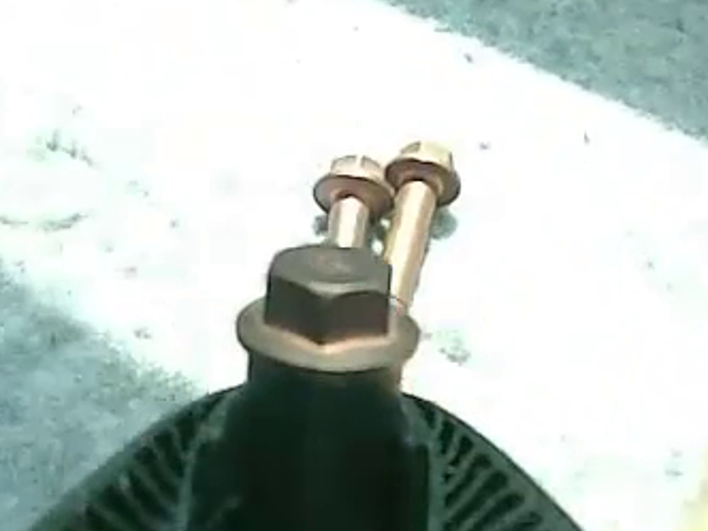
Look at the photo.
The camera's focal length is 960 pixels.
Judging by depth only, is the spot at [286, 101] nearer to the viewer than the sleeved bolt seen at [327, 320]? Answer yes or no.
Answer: no
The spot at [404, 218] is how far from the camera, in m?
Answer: 0.233 m, roughly.
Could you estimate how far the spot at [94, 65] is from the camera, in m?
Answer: The camera is 0.267 m from the spot at [94, 65].
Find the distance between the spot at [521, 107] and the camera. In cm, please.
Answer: Estimated at 27.4 cm.
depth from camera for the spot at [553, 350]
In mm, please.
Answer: It's about 228 mm away.
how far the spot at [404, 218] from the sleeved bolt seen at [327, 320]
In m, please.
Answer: It's about 0.133 m.
